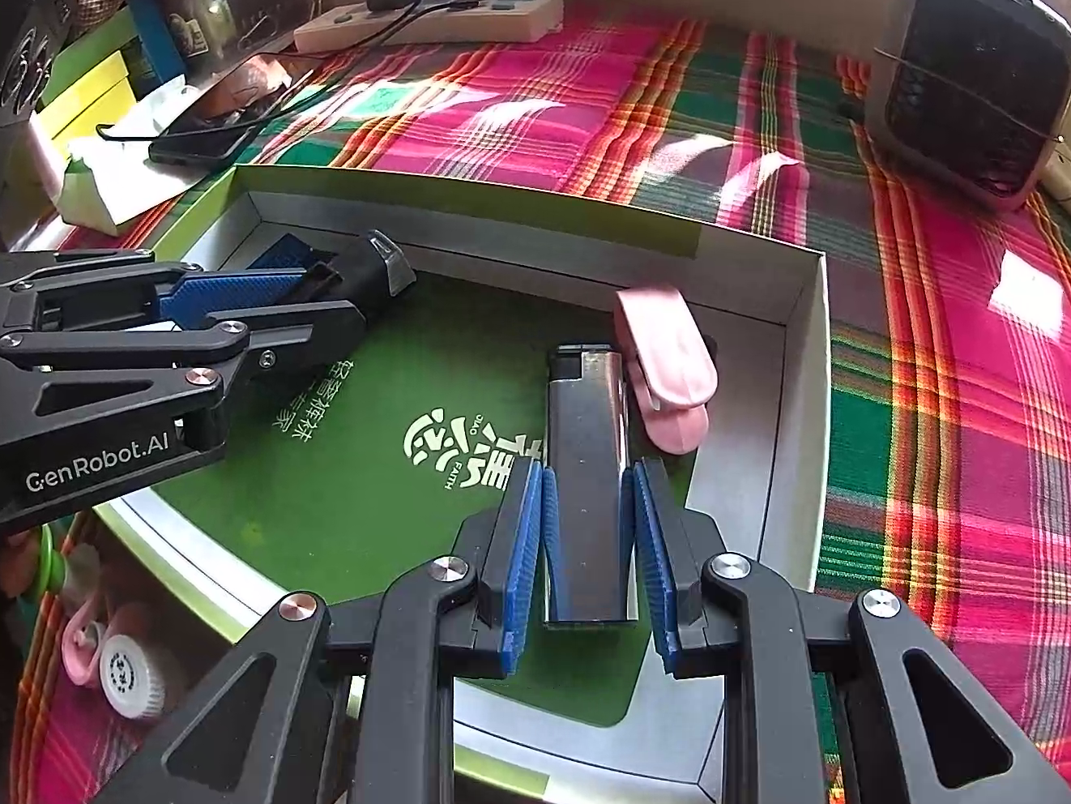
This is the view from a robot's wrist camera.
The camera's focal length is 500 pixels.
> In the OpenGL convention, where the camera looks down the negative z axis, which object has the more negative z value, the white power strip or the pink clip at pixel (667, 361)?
the white power strip
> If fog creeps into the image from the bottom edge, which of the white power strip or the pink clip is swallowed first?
the pink clip
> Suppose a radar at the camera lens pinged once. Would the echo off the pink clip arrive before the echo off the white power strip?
yes
